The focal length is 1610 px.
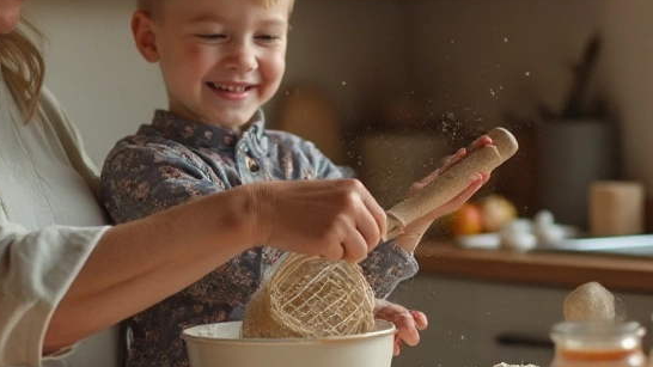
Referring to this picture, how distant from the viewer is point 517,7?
3.89 meters

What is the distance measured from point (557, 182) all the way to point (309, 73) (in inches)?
31.0

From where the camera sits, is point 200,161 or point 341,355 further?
point 200,161

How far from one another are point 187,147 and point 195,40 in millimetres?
136

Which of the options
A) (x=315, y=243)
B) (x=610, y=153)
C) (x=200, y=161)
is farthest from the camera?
(x=610, y=153)

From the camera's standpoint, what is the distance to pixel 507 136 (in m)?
1.57

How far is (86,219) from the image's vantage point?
1.92m

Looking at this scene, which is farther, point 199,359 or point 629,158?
point 629,158

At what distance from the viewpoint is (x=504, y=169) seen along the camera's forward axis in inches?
146

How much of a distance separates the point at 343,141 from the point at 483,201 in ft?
1.34

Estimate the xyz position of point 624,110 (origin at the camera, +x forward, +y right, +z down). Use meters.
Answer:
(3.64, 0.67, -0.16)

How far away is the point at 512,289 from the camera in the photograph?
307 cm

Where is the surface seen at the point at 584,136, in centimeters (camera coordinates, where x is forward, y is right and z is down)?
(360, 57, -10)

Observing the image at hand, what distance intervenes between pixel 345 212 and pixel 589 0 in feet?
7.80

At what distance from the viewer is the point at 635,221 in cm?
350

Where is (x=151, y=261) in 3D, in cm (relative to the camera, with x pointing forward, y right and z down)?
(145, -16, 7)

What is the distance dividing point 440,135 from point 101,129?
96 cm

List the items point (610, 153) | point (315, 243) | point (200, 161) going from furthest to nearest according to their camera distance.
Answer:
point (610, 153)
point (200, 161)
point (315, 243)

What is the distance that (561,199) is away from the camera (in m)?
3.66

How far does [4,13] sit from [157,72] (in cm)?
211

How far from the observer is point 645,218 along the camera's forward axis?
3583mm

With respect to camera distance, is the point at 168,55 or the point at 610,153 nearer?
the point at 168,55

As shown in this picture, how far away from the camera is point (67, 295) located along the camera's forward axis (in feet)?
4.76
